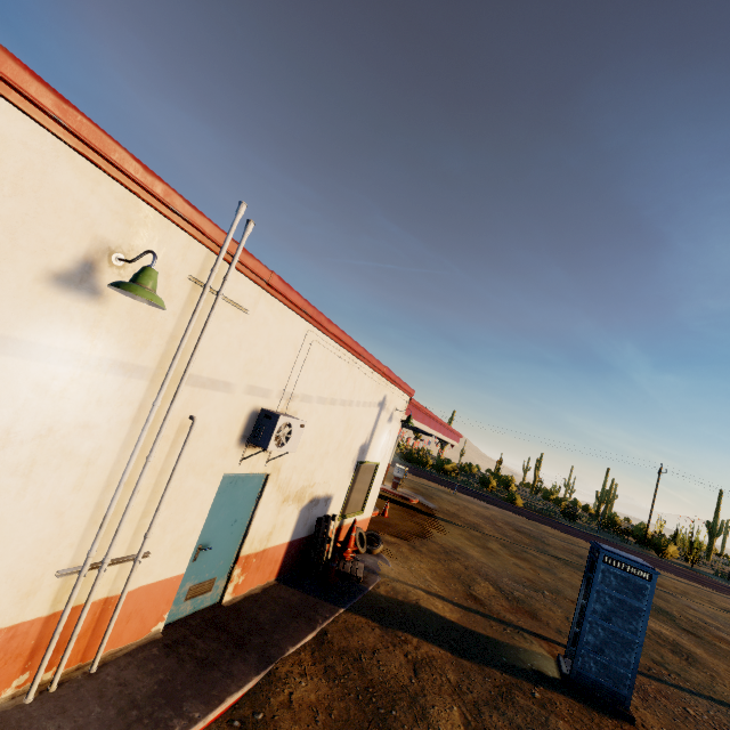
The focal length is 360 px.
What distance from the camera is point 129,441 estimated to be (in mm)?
3873

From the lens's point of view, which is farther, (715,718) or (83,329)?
(715,718)

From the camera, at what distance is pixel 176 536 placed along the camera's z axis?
4758 millimetres

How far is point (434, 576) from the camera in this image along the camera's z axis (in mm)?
10617

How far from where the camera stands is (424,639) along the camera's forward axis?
707 cm

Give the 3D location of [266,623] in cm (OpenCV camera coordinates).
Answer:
(-159, 416, 588)

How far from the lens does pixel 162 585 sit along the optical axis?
187 inches

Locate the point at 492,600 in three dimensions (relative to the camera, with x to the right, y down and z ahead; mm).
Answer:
(3601, 6670, 10336)

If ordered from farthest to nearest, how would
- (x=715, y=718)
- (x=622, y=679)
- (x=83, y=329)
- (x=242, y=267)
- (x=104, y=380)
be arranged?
1. (x=715, y=718)
2. (x=622, y=679)
3. (x=242, y=267)
4. (x=104, y=380)
5. (x=83, y=329)

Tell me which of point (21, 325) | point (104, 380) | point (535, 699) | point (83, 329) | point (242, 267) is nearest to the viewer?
point (21, 325)

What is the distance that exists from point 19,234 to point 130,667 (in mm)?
4738

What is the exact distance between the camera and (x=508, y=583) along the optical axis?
12.4m

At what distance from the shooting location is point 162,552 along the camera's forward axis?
462cm

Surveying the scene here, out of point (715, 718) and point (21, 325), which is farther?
point (715, 718)

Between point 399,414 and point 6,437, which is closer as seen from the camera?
point 6,437

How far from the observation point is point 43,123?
2.64 metres

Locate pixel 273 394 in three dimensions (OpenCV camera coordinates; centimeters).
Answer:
(-146, 46, 579)

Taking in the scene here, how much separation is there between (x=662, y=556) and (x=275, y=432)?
42.4 m

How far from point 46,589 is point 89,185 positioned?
12.3 ft

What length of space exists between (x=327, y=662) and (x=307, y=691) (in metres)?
0.77

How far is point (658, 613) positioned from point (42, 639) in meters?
19.9

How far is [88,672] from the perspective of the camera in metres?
4.00

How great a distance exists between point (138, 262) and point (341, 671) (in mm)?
6147
